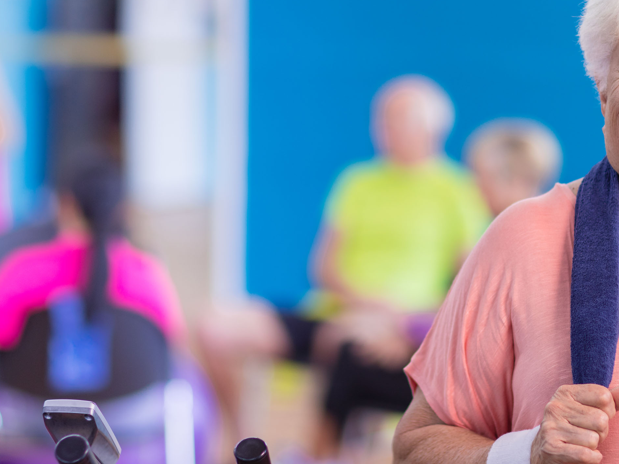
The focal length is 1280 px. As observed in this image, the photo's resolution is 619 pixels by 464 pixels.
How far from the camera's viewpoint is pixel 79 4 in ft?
32.1

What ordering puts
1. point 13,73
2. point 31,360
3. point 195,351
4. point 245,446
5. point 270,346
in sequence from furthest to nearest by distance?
point 13,73
point 195,351
point 270,346
point 31,360
point 245,446

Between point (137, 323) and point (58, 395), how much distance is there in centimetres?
26

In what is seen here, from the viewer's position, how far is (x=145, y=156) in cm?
1047

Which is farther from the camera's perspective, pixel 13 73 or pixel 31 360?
pixel 13 73

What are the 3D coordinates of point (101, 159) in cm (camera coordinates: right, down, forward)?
(-54, -19, 340)

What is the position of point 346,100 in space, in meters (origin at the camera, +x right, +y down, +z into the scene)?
(0.13, -0.47, 4.55)

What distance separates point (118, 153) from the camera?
10.3 meters

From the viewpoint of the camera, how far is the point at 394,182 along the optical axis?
3.97 metres

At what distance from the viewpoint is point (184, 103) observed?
10648 millimetres

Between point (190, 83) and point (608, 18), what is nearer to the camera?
point (608, 18)

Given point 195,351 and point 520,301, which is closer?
point 520,301

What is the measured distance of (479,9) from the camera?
14.3 feet

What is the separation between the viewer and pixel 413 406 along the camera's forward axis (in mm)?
1557

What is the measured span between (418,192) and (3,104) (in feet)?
7.69

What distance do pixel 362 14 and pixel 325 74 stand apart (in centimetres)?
25

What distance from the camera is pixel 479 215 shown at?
12.8 ft

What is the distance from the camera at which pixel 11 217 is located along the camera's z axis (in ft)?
29.1

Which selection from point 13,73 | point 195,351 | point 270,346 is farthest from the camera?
point 13,73

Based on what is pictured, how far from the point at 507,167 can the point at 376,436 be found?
102 centimetres

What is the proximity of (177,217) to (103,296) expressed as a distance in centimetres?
747

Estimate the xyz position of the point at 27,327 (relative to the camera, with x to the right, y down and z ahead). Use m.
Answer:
(-0.69, 0.23, 3.20)

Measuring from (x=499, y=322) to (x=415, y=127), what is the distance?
2.46m
